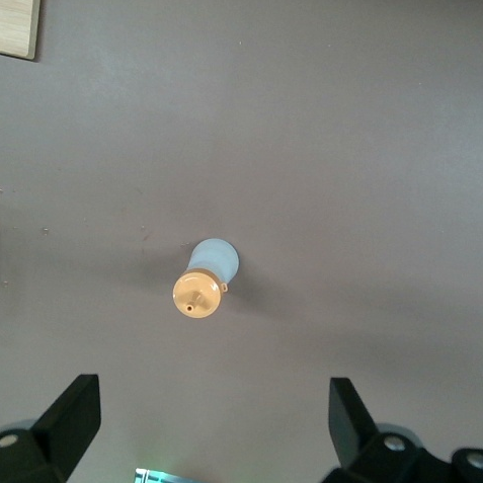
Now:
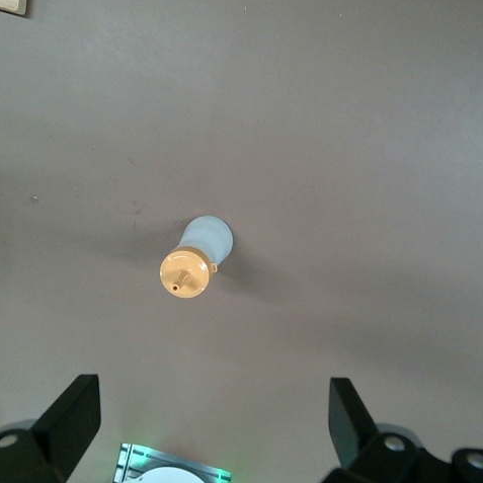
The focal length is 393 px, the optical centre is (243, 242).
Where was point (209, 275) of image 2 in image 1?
[220, 295]
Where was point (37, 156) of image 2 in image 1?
[47, 189]
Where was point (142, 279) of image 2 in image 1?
[152, 303]
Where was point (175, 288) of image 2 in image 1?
[190, 308]
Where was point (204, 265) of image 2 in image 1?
[215, 285]
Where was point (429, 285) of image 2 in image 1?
[431, 294]
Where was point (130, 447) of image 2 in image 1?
[145, 473]
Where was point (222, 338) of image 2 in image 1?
[232, 357]
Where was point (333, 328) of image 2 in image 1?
[341, 341]
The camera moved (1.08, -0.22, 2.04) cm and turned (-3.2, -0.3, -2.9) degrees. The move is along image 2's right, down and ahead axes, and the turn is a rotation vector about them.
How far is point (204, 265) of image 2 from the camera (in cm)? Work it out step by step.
In image 1: (215, 285)
Lens distortion: small
Without the rotation = (215, 285) rotated by (3.2, 0.3, 2.9) degrees = (216, 261)
Shift in x = 216 - 204 = 12 px
Pixels from centre = 216 - 243 = -27 px
Depth = (focal length * move right - pixels from centre * move ahead) / shift = (393 * 1.08 - (-27) * 2.04) / 12 = (424.44 - (-55.08)) / 12 = 479.52 / 12 = 40.0 cm
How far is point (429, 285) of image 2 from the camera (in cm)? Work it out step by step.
In image 1: (431, 294)
Lens distortion: small
Without the rotation = (431, 294) rotated by (3.2, 0.3, 2.9) degrees = (430, 281)
Shift in y = 281 - 285 = -4 px, too small to triangulate
Depth by eye ~ 55.4 cm
